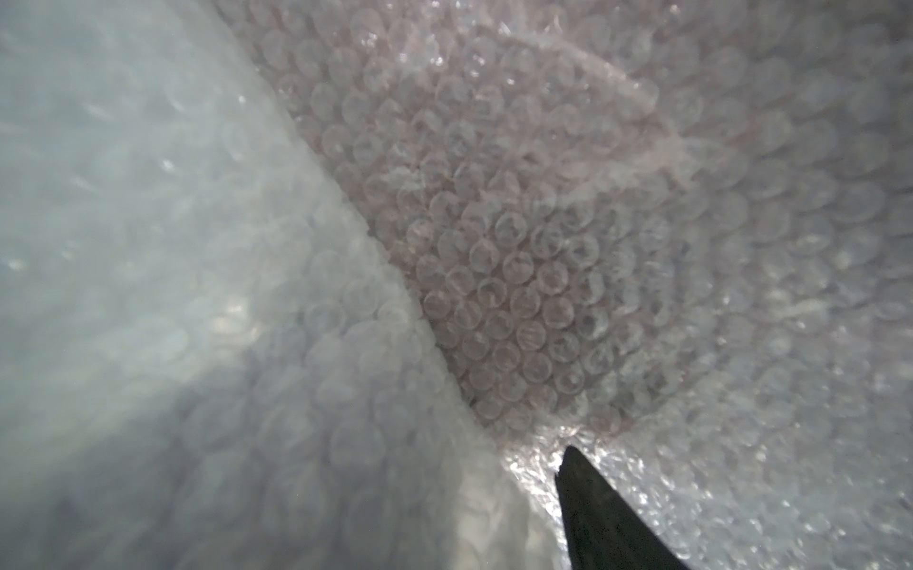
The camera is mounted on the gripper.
| fingertip plane to the bubble wrap located at (x=626, y=181) | 3 cm. |
| the bubble wrap located at (x=626, y=181) left/right of gripper | Right. |
